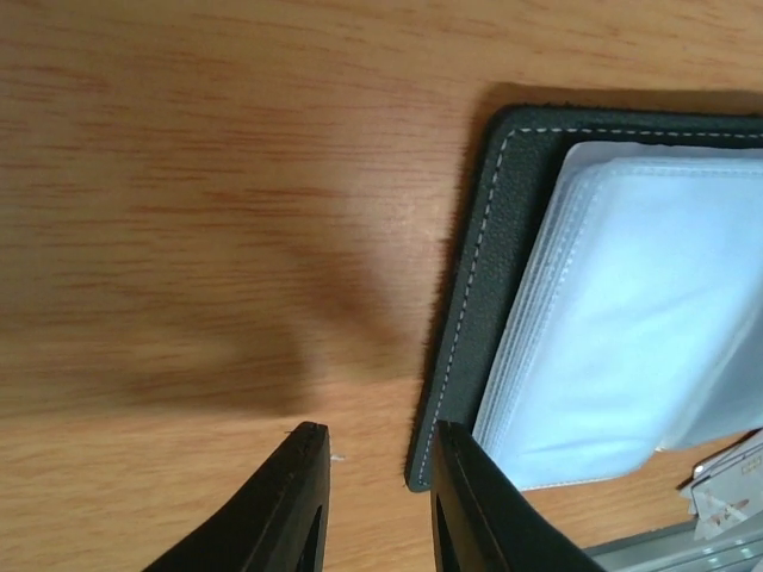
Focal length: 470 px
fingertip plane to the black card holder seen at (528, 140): 0.7 centimeters.
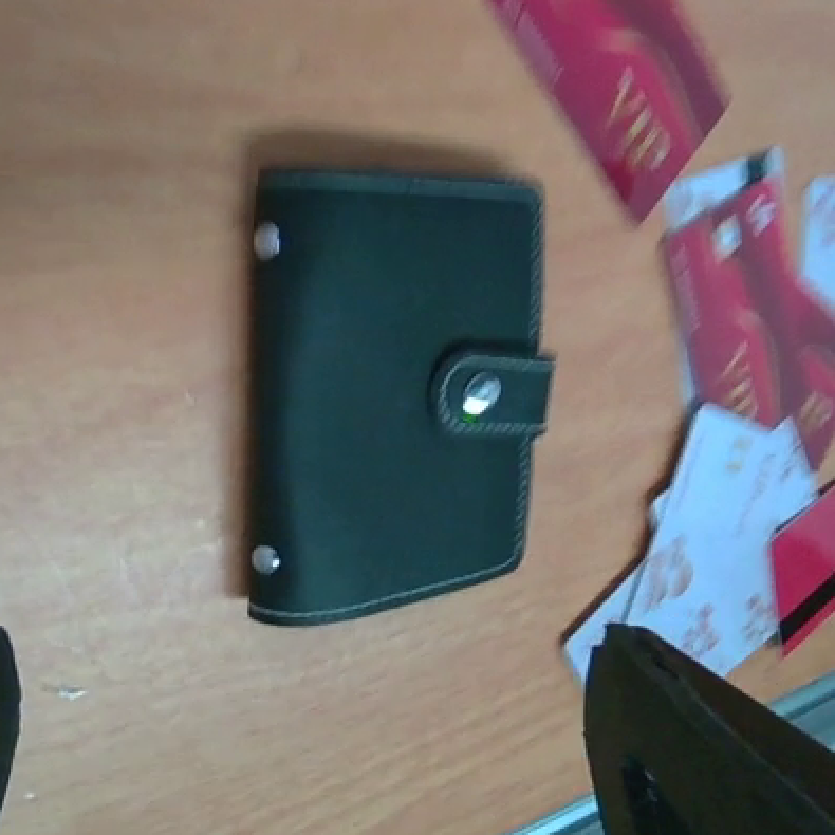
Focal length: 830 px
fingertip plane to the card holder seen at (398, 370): 10.5 centimeters.
